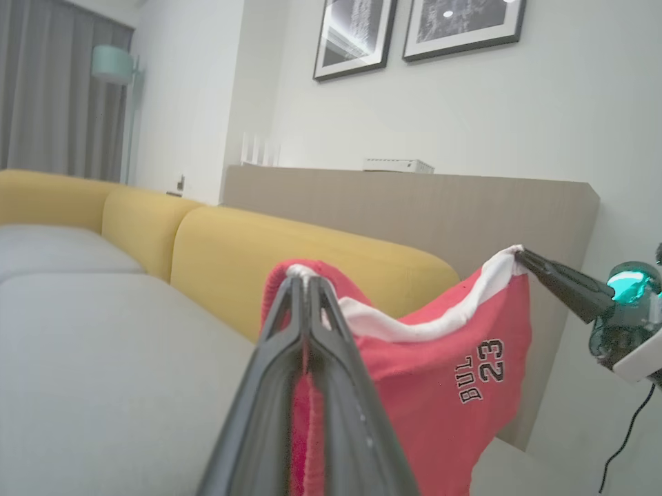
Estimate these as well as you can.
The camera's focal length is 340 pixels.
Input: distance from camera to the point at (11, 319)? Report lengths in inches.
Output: 29.9
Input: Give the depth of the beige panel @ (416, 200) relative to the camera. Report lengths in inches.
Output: 40.3
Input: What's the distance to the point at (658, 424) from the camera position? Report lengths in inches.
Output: 32.2
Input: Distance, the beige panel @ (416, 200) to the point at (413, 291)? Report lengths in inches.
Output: 15.6
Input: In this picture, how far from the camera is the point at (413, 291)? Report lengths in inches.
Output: 28.0
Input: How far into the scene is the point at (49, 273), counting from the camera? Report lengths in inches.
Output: 44.0
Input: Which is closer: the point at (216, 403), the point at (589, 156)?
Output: point at (216, 403)
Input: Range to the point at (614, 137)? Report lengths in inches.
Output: 37.3
